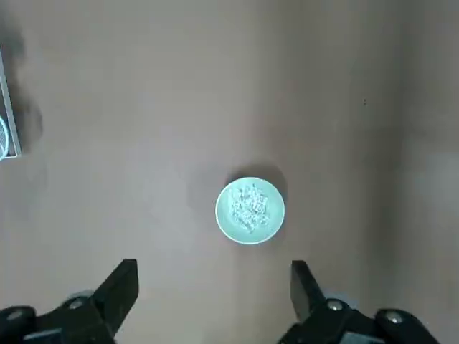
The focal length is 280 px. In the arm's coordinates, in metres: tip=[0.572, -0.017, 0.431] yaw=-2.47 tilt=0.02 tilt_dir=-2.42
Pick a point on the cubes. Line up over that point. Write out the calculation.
Cubes: pixel (250, 207)
Spot straight below the gripper: (226, 174)
Offset right in the picture: about 0.051 m
Offset up in the picture: about -0.068 m
Picture right, in the arm's axes = (cos(yaw), sin(yaw)) = (cos(-2.47), sin(-2.47)) = (-0.783, -0.622)
Picture up, in the arm's axes = (-sin(yaw), cos(yaw)) = (0.622, -0.783)
Move = offset right * picture right + offset up * picture up = 0.051 * (-0.783, -0.622) + (-0.068) * (0.622, -0.783) = (-0.082, 0.022) m
Goal = tip + move = (0.572, -0.017) + (-0.082, 0.022) = (0.490, 0.005) m
Distance to move = sqrt((-0.082)^2 + 0.022^2) = 0.085 m
Already lined up (within 0.02 m)? 0.085 >= 0.02, so no
